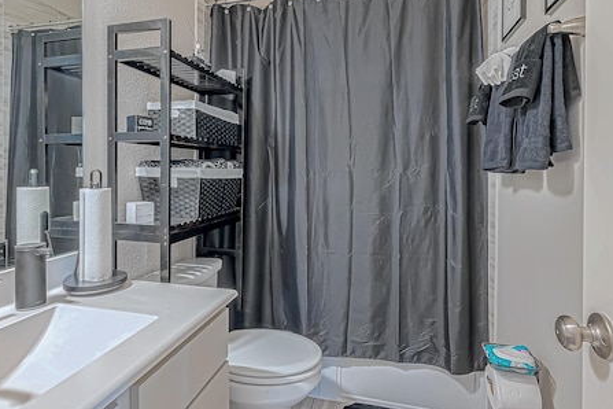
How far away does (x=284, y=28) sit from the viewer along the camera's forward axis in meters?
1.87

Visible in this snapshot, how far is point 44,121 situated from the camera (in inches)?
39.9

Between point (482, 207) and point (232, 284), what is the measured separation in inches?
50.6

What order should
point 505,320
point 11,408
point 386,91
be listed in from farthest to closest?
point 386,91 → point 505,320 → point 11,408

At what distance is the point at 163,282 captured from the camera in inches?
49.5

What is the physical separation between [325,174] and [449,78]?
2.39 ft

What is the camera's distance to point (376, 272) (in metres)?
1.86

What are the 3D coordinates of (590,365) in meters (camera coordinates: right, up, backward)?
(0.43, -0.24, -0.61)

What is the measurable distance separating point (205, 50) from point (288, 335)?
1.48 meters

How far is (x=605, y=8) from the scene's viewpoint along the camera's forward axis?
55 cm

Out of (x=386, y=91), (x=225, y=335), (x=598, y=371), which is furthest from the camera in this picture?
(x=386, y=91)

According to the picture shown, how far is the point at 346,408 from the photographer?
6.49 ft

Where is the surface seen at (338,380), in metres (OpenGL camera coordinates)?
(0.16, -0.92, -2.04)

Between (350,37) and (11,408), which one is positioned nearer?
(11,408)

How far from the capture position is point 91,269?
3.38ft

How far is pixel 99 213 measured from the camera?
40.4 inches

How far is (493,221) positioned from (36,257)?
1640 mm

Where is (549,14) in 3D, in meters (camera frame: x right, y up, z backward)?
(0.68, 0.54, -1.04)

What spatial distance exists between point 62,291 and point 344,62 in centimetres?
151

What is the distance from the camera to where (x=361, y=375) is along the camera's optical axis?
2017 millimetres

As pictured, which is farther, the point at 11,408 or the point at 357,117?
the point at 357,117

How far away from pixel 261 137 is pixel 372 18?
80cm
